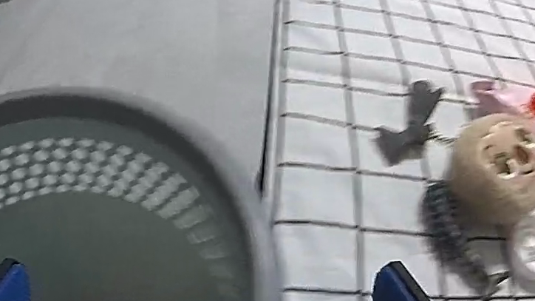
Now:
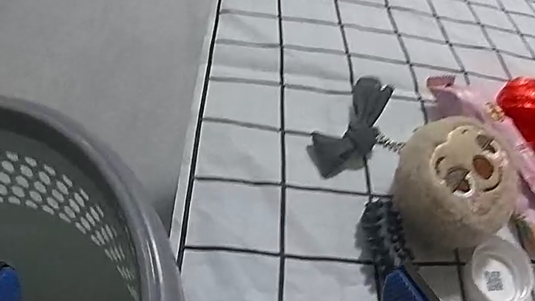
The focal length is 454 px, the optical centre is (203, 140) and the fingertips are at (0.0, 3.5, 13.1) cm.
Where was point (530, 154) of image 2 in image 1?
out of view
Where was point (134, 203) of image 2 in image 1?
[237, 182]
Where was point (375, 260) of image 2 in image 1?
[436, 232]
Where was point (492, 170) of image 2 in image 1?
[529, 158]
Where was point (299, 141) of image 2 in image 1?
[365, 135]
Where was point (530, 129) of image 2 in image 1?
out of view
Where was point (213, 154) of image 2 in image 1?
[295, 144]
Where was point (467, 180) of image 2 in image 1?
[509, 164]
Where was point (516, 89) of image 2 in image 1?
out of view
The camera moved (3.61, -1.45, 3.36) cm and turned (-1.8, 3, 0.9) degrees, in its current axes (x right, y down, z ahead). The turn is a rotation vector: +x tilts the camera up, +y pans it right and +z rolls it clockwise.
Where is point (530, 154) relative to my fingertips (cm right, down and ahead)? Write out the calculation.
In image 1: out of view, so can't triangulate
Estimated depth ≈ 21.7 cm
Right of the camera ≈ 19.3 cm
Down from the camera ≈ 0.9 cm
Offset = (right, down, depth) - fingertips = (19.3, 0.9, 21.7) - (0.0, 3.5, 13.1) = (19.3, -2.6, 8.6) cm
Between the fingers? no
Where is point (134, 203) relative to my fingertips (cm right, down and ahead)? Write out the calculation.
In image 1: (237, 182)
Lens distortion: small
Corrected for the turn = (237, 182) rotated by (1.8, -3, -0.9) degrees = (214, 167)
Disparity in x = 214 - 134 = 80 px
Pixels from centre = 214 - 203 = 11 px
Depth = (focal length · move right - pixels from centre · move ahead) / disparity = (454 · 3.61 - 11 · 3.36) / 80 = (1638.94 - 36.96) / 80 = 1601.98 / 80 = 20.0 cm
Right of the camera = (x - centre x) · depth / focal length = (134 - 203) · 20.0 / 454 = -3.0 cm
Down from the camera = (y - centre y) · depth / focal length = (203 - 140) · 20.0 / 454 = 2.8 cm
Offset = (right, down, depth) - fingertips = (-3.0, 2.8, 20.0) - (0.0, 3.5, 13.1) = (-3.0, -0.7, 6.9) cm
Between the fingers? no
